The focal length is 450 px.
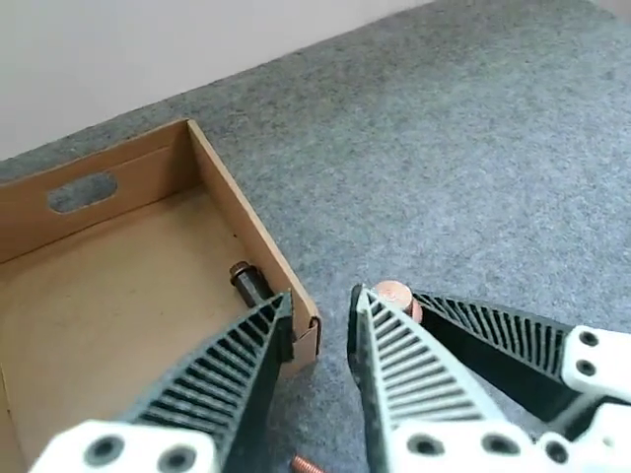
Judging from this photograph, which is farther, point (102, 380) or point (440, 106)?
point (440, 106)

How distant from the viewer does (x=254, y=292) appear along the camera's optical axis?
28.6cm

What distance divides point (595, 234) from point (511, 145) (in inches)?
4.08

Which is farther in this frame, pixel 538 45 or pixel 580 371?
pixel 538 45

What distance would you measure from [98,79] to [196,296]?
219 millimetres

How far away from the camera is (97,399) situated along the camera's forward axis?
25.7 centimetres

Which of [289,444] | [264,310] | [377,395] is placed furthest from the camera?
[289,444]

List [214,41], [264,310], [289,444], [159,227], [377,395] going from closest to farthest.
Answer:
[377,395] → [264,310] → [289,444] → [159,227] → [214,41]

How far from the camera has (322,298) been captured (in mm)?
307

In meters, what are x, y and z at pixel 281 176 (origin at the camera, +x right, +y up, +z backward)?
(-0.022, 0.044, -0.364)

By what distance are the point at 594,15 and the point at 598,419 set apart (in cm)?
59.1

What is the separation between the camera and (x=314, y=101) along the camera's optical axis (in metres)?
0.419

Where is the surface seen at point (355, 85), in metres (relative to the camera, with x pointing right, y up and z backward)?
(0.046, 0.142, -0.437)

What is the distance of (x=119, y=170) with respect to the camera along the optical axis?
0.311m

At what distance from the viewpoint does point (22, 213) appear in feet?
0.974

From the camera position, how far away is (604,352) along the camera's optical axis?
0.131m

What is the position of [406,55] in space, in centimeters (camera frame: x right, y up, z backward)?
(10.3, 18.3, -46.9)

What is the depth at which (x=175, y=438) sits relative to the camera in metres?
0.073

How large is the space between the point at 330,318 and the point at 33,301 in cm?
19.4

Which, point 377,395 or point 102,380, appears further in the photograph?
point 102,380

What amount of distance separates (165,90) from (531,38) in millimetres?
401

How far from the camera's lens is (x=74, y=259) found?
311 mm

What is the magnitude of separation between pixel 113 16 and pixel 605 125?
0.448m
